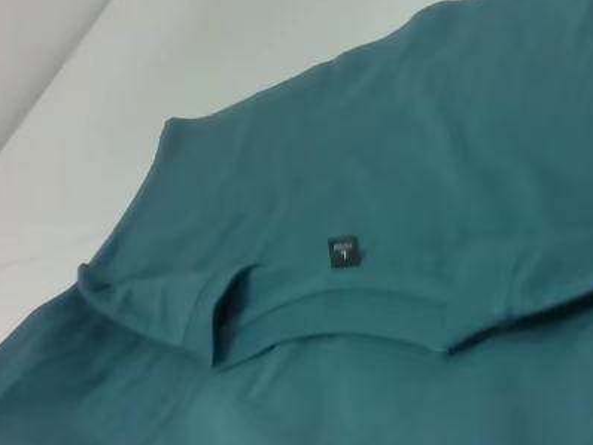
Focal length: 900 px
Looking through the camera, the shirt at 501,369 is about 0.326 meters away.
Along the camera's viewing axis, point 210,45 is 0.836 meters out.
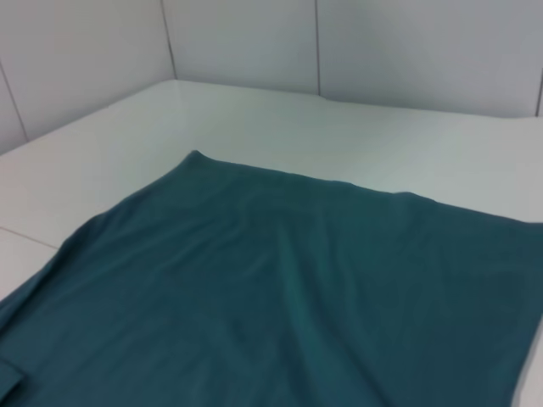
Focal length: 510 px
Looking through the camera, the table at 254,110 is about 0.976 meters away.
Along the camera's viewing axis, the shirt at 288,287 is 0.517 meters out.
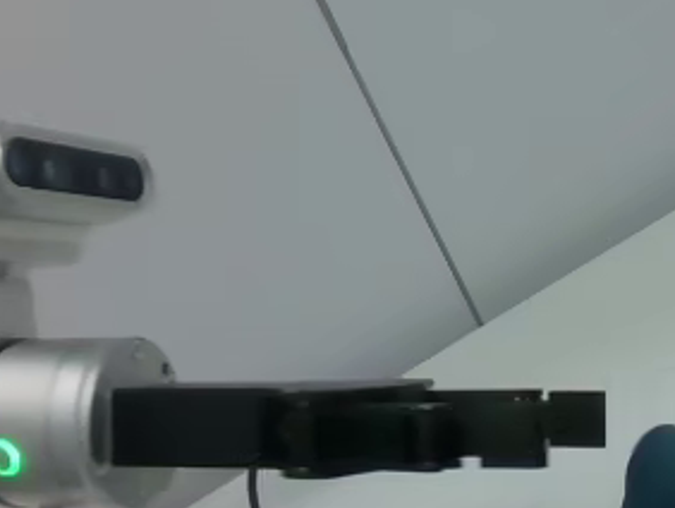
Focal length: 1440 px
Looking through the camera, point 554,80 is about 0.904 meters away.
Along the camera's viewing axis, point 515,418 is 0.441 meters out.
